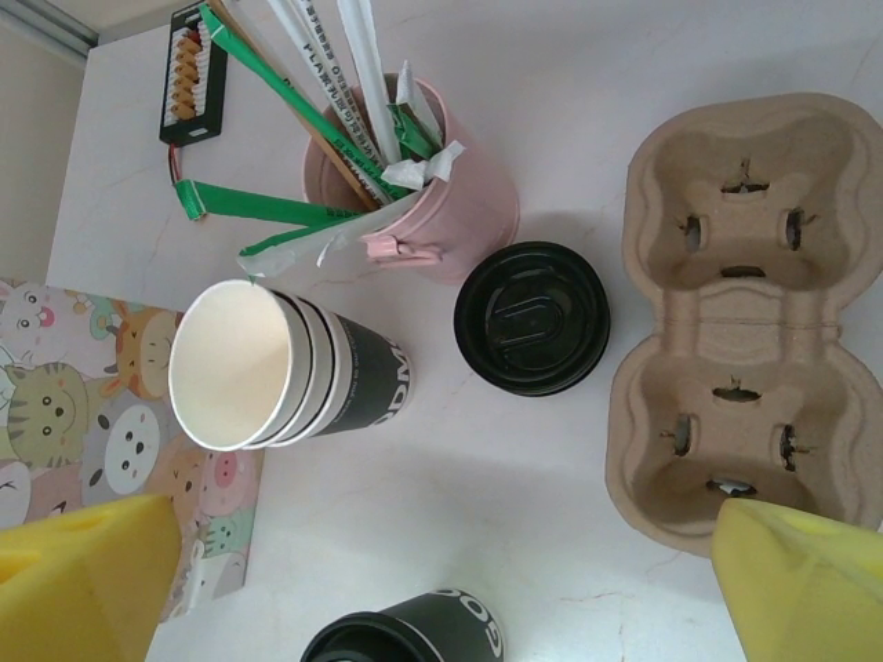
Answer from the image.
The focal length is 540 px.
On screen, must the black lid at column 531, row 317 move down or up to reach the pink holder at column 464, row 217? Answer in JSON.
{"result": "up"}
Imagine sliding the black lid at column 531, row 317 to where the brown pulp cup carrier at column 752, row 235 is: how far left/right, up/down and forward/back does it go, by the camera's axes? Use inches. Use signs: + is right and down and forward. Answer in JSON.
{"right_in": 4.2, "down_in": -1.7, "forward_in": -1.9}
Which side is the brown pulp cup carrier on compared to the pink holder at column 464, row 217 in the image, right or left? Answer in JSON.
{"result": "right"}
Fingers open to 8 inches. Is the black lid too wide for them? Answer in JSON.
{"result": false}
